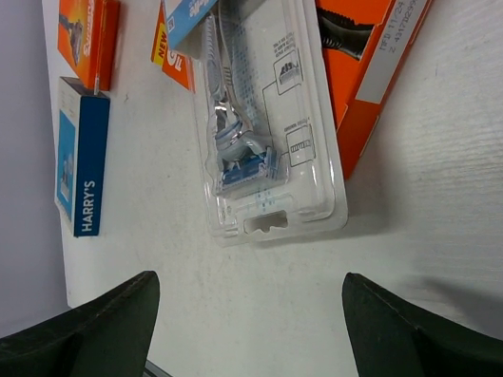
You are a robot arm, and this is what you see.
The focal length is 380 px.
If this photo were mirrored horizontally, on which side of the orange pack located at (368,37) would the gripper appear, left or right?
right
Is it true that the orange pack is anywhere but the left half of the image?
yes
